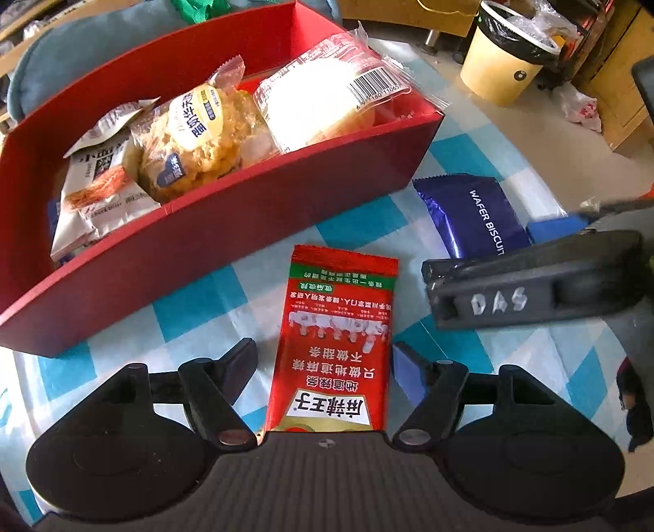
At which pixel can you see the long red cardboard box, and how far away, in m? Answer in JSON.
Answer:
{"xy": [229, 221], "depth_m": 0.135}

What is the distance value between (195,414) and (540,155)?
956 mm

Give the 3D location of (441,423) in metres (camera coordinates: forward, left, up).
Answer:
(0.064, -0.028, -0.036)

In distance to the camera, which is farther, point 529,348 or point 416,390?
point 529,348

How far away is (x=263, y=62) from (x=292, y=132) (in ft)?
0.496

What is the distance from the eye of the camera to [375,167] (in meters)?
0.158

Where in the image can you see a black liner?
(502, 37)

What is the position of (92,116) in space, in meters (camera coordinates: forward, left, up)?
(0.174, 0.197, 0.134)

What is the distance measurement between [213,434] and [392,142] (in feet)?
0.476

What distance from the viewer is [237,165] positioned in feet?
0.563

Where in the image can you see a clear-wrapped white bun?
[327, 98]

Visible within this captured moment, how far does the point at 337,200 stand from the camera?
17.3 centimetres

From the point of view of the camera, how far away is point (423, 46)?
75.0cm

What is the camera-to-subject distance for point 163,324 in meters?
0.157

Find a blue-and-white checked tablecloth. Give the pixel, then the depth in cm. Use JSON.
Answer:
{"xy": [195, 302], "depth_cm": 16.3}

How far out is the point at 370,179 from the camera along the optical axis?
168 mm

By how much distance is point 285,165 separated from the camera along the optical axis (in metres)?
0.120

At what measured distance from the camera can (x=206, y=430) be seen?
62 millimetres

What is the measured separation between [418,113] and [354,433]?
154 millimetres

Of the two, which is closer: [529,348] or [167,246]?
[167,246]

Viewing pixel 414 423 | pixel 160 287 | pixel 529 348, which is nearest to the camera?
pixel 414 423
